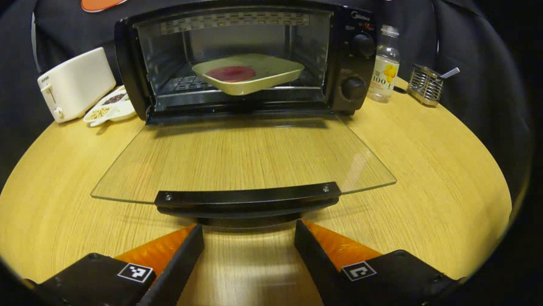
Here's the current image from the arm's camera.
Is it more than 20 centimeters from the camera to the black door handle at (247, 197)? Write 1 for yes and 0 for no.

0

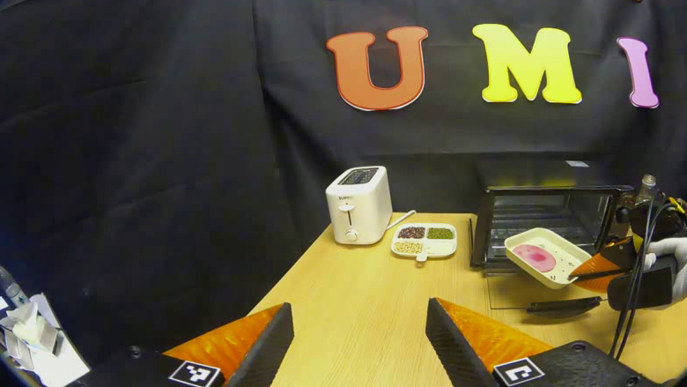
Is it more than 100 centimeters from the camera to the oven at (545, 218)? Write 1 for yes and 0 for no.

0

